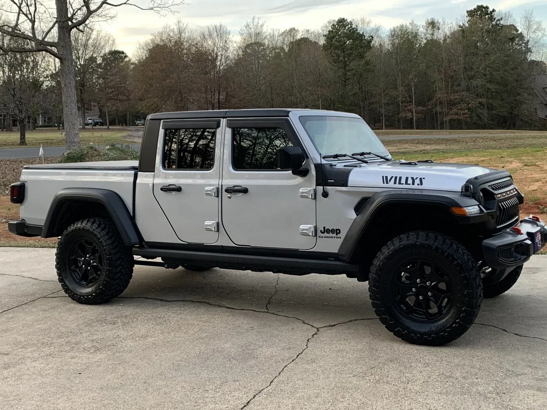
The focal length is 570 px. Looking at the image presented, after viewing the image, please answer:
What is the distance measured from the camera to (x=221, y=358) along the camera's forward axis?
4215 mm

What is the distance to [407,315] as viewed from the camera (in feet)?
14.4

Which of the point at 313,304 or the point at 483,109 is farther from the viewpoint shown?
the point at 483,109

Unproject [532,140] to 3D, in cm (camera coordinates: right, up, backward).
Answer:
(1396, 348, -3061)

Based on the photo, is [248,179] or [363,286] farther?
[363,286]

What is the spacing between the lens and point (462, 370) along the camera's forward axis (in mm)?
3874

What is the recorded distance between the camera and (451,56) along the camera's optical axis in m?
65.5

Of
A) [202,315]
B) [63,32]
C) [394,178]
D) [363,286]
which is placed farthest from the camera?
[63,32]

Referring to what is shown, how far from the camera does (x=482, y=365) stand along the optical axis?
3952 millimetres

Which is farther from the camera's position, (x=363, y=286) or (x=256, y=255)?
(x=363, y=286)

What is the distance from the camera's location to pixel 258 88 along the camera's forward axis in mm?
50970

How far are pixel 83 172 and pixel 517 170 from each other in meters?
12.9

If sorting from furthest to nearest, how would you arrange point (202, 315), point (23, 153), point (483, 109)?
point (483, 109) → point (23, 153) → point (202, 315)

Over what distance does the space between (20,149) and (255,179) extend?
106ft

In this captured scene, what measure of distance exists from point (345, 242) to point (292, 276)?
2.36m

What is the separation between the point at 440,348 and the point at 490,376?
1.85ft

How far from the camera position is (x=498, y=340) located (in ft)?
14.5

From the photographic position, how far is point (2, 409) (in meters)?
3.48

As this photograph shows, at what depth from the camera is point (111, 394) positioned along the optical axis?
3651 mm

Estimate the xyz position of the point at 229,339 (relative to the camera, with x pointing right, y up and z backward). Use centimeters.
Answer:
(-36, -110, -463)

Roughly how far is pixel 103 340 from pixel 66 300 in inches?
58.5

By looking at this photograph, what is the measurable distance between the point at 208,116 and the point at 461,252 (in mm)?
2561

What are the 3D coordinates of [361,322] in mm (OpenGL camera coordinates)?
(771, -1036, -4995)
